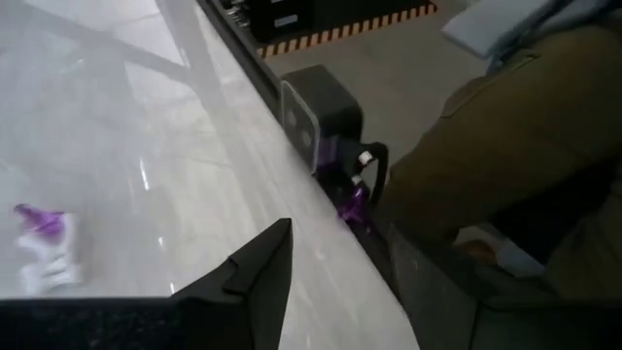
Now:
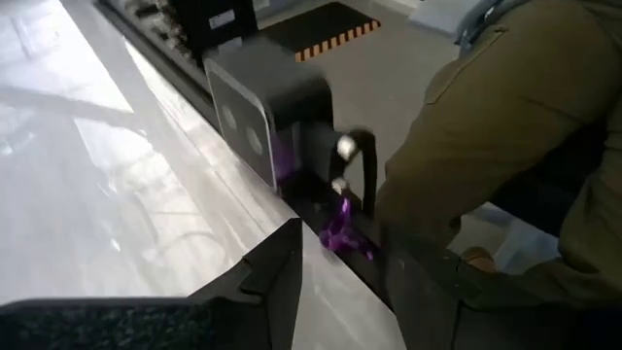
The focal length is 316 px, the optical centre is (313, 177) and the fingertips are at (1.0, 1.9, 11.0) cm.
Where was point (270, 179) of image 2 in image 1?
[311, 165]
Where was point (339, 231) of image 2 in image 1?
[351, 208]
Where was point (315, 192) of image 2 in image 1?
[340, 180]
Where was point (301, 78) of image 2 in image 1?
[343, 105]
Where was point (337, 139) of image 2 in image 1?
[360, 152]
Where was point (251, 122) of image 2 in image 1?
[306, 127]
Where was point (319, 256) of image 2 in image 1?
[331, 222]
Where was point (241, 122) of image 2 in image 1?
[299, 124]
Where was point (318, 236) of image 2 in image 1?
[336, 210]
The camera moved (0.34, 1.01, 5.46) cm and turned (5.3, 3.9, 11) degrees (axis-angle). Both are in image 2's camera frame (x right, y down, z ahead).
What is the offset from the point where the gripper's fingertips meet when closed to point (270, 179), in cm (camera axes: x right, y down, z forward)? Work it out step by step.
Same point in image 1: (311, 165)
Lens distortion: small
Without the rotation = (311, 165) rotated by (-5.3, -3.9, -11) degrees = (290, 197)
Parallax in x = 290 - 270 = 20 px
Pixels from centre = 290 - 313 = -23 px
Depth = (focal length * move right - pixels from centre * move ahead) / parallax = (316 * 0.34 - (-23) * 5.46) / 20 = (107.44 - (-125.58)) / 20 = 233.02 / 20 = 11.7 cm
Right of the camera = (x - centre x) * depth / focal length = (270 - 313) * 11.7 / 316 = -1.6 cm
Down from the camera = (y - centre y) * depth / focal length = (179 - 177) * 11.7 / 316 = 0.1 cm
Offset = (right, down, depth) - fingertips = (-1.6, 0.1, 11.7) - (1.0, 1.9, 11.0) = (-2.6, -1.8, 0.7) cm
Between the fingers? maybe
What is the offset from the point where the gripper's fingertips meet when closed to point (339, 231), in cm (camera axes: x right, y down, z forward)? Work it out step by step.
Same point in image 1: (351, 208)
Lens distortion: small
Without the rotation = (351, 208) rotated by (-5.3, -3.9, -11) degrees = (338, 232)
Parallax in x = 338 - 339 = -1 px, too small to triangulate
Depth by eye ~ 11.5 cm
Right of the camera = (x - centre x) * depth / focal length = (339 - 313) * 11.5 / 316 = 0.9 cm
Down from the camera = (y - centre y) * depth / focal length = (231 - 177) * 11.5 / 316 = 2.0 cm
Offset = (right, down, depth) - fingertips = (0.9, 2.0, 11.5) - (1.0, 1.9, 11.0) = (-0.1, 0.1, 0.5) cm
Between the fingers? maybe
